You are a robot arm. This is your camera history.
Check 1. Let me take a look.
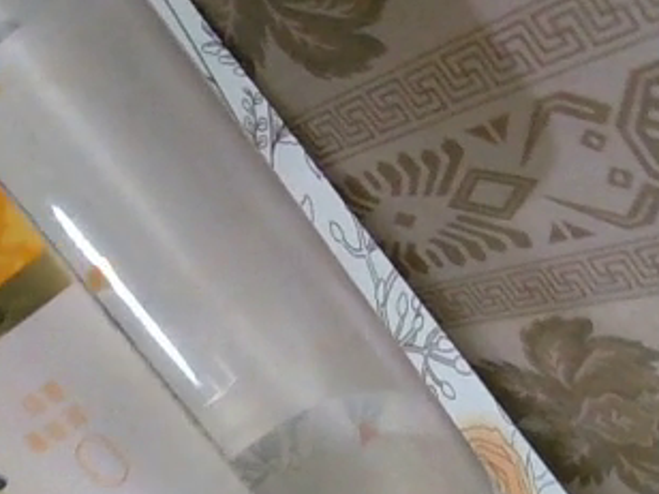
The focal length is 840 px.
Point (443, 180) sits 7.1 inches from the camera.
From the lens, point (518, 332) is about 8.0 inches away.
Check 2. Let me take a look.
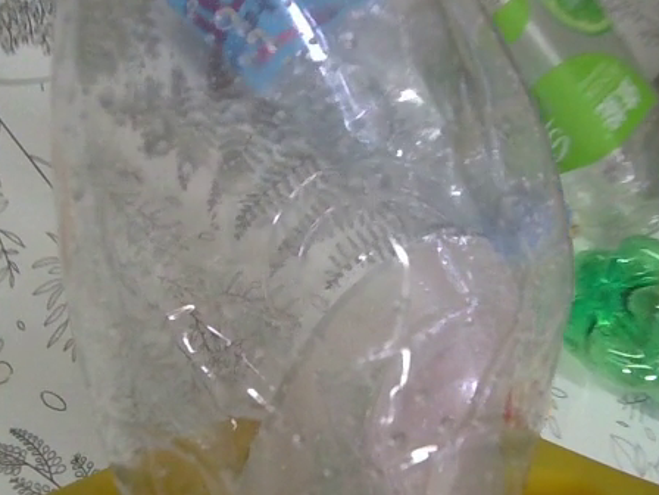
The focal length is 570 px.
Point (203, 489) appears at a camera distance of 2.9 inches.
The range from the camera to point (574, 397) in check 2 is 10.0 inches.
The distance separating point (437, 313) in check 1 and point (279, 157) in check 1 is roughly 2.4 inches.
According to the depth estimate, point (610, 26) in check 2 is 9.1 inches from the camera.
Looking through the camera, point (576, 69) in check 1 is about 5.9 inches away.
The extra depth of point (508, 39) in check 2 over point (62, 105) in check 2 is 1.3 inches.
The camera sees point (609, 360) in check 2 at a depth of 8.9 inches.
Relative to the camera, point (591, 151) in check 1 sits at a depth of 6.3 inches.
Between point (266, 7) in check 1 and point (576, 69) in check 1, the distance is 2.4 inches.
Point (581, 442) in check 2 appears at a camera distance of 9.8 inches.
